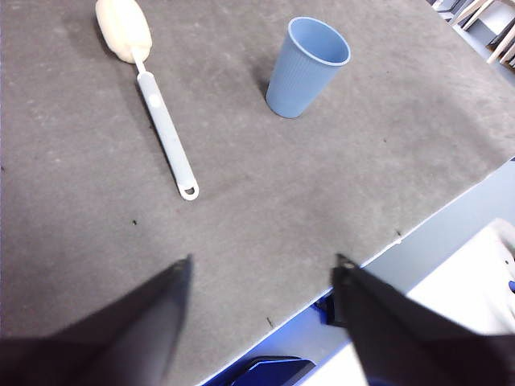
- During a left-to-right gripper sweep in the camera's view, is the cup reached after or before the gripper's present spot?
- after
- If this photo were mirrored horizontally, which would appear on the right, the handle or the cup?
- the handle
- Suppose the picture is rotated 360 degrees. Which side of the gripper would the handle then be on, right or left?
- left
- In top-left-origin pixel coordinates, would checking whether the y of the cup is below the y of the handle numerically return true?
- yes
